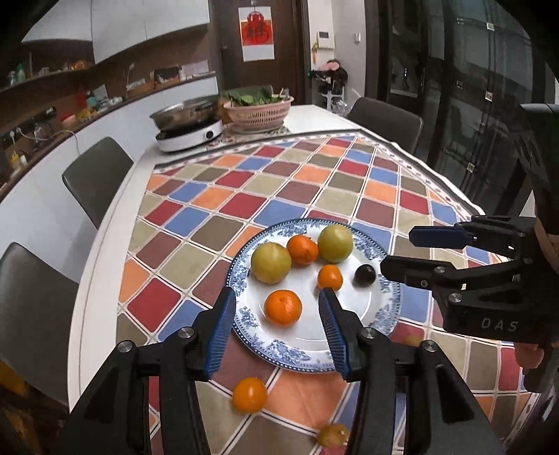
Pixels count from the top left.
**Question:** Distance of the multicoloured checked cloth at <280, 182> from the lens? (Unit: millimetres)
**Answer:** 431

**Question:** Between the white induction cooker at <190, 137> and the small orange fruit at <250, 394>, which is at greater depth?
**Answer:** white induction cooker

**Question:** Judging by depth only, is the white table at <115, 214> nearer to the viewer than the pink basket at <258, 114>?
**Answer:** Yes

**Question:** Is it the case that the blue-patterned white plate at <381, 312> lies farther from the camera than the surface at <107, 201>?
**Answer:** No

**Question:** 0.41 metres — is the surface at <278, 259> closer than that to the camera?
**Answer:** Yes

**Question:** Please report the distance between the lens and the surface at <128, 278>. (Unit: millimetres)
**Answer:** 279

